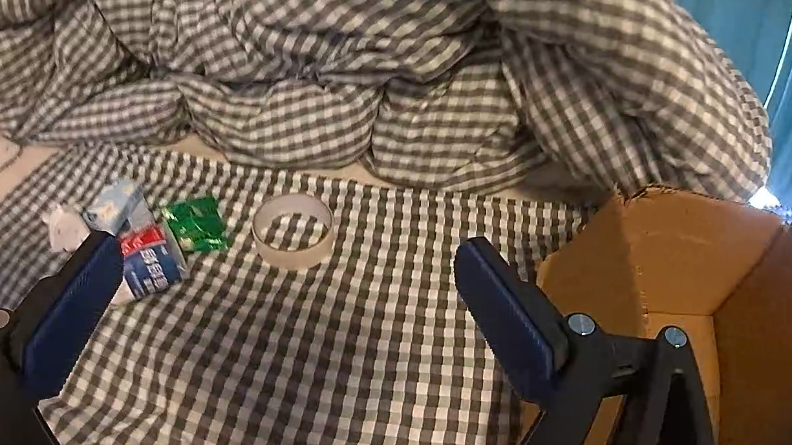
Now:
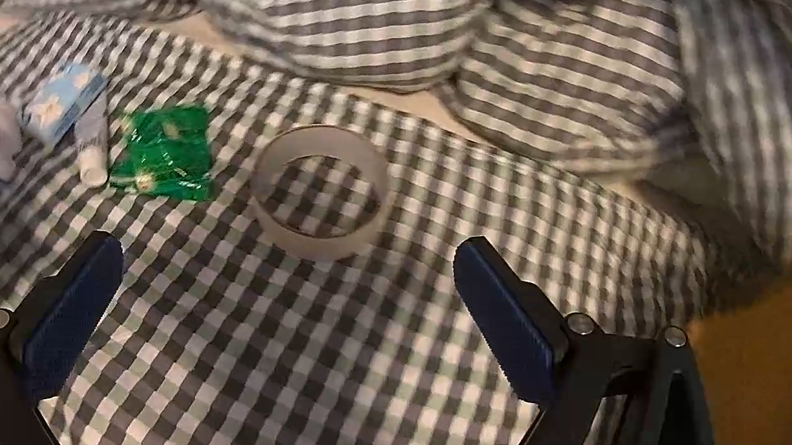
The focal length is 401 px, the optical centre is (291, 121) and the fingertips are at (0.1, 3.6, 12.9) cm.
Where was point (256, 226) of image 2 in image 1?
[259, 257]
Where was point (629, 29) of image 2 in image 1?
[474, 90]
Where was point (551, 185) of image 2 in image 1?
[444, 202]
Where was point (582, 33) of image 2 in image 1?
[444, 102]
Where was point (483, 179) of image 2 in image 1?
[396, 208]
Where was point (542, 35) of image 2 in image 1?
[418, 110]
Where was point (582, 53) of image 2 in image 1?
[445, 115]
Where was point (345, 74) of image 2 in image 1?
[298, 162]
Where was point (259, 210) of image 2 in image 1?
[260, 246]
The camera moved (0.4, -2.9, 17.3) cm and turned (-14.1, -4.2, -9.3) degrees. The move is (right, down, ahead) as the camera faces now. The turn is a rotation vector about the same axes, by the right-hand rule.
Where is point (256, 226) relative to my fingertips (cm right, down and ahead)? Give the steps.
Match in image 1: (259, 257)
Lens distortion: too large to triangulate
Estimated depth ~ 23.8 cm
Right of the camera ~ -2.1 cm
Down from the camera ~ 6.4 cm
Offset = (right, down, depth) - fingertips = (-2.1, 6.4, 23.8) - (0.1, 3.6, 12.9) = (-2.2, 2.8, 10.9) cm
Between the fingers? no
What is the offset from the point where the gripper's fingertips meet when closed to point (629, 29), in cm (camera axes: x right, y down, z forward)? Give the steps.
Match in image 1: (474, 90)
Lens distortion: too large to triangulate
Estimated depth ~ 19.8 cm
Right of the camera ~ 23.5 cm
Down from the camera ~ -6.4 cm
Offset = (right, down, depth) - fingertips = (23.5, -6.4, 19.8) - (0.1, 3.6, 12.9) = (23.4, -10.0, 6.9) cm
Between the fingers? no
